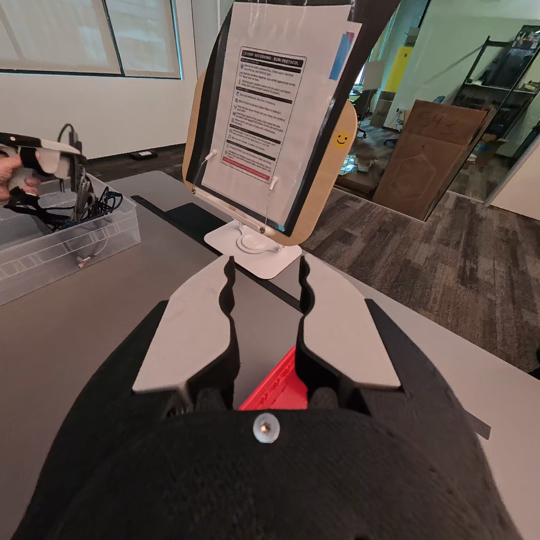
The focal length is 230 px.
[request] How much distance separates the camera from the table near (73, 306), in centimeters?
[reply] Estimated at 40.8 centimeters.
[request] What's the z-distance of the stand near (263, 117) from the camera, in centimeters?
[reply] The camera is 38.0 centimeters from the stand near (263, 117).
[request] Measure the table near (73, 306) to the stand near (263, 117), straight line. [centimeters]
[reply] About 47.2 centimeters apart.
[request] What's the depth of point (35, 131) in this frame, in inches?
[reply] Looks like 80.5 inches.
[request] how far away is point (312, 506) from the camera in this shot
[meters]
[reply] It's 0.040 meters away.
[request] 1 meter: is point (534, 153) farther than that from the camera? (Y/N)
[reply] Y
